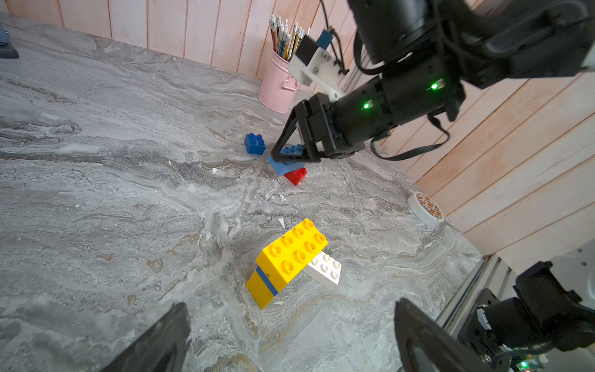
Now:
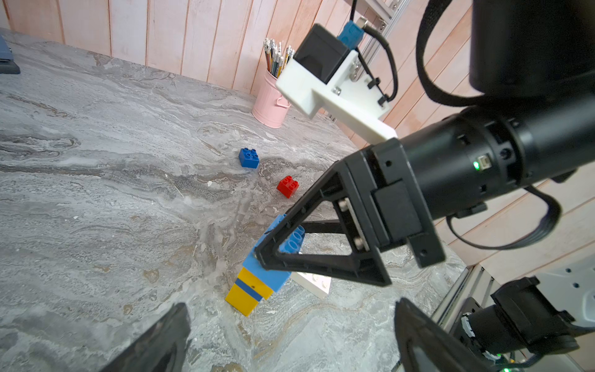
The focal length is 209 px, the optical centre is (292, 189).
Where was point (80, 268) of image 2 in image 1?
[83, 257]
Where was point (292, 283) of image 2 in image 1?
[300, 274]
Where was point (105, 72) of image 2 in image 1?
[106, 55]
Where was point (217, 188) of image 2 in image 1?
[222, 175]
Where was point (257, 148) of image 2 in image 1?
[263, 134]
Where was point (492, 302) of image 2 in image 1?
[511, 294]
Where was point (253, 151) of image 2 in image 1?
[259, 136]
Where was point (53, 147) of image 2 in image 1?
[53, 133]
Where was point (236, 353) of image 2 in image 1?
[242, 344]
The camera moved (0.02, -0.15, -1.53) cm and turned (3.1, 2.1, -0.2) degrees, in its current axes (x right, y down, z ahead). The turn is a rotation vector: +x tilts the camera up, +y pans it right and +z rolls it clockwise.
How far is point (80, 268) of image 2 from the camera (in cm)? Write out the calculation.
In image 1: (83, 257)
Lens distortion: small
Without the rotation = (83, 257) rotated by (-3.1, -2.1, 0.2) degrees = (62, 272)
Shift in x = 62 - 80 = -18 px
Pixels from centre = 62 - 292 = -230 px
Depth = (focal length · move right - pixels from centre · move ahead) / shift = (209 · 0.02 - (-230) · (-1.53)) / (-18) = (4.18 - 351.9) / (-18) = -347.72 / (-18) = 19.3 cm
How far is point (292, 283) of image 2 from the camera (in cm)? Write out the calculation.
In image 1: (300, 274)
Lens distortion: small, but non-square pixels can throw off triangulation
Depth by eye ≈ 28.6 cm
